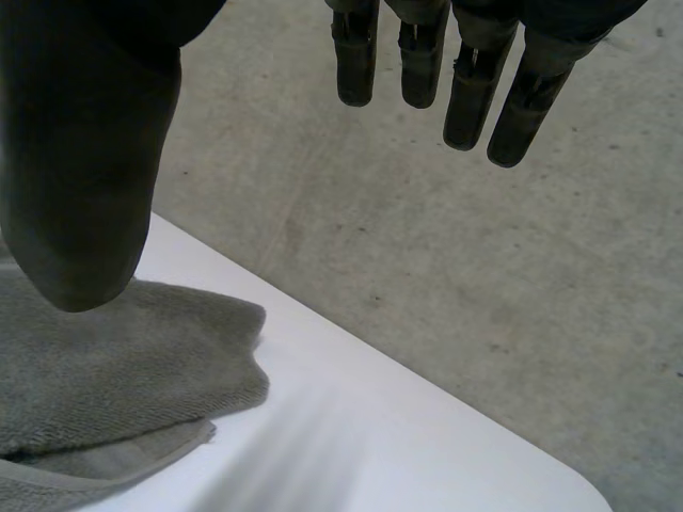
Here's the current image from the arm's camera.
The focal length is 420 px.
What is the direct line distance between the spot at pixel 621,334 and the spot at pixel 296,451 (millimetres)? They're about 506 mm apart.
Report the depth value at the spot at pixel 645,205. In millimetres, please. It's about 581 mm away.
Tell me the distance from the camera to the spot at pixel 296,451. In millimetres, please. 407 mm or so.
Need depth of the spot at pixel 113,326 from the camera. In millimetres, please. 379 mm, roughly.
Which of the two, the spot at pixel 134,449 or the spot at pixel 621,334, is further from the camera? The spot at pixel 621,334 lies farther out.
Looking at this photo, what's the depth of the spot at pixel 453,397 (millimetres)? Depth: 689 mm.
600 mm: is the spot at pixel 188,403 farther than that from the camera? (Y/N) N
